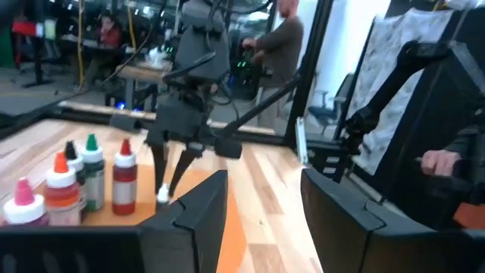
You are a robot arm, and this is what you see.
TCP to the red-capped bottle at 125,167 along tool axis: 215 millimeters
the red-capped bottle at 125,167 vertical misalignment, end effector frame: 102 millimeters down
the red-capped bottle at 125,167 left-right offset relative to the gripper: 180 millimeters left
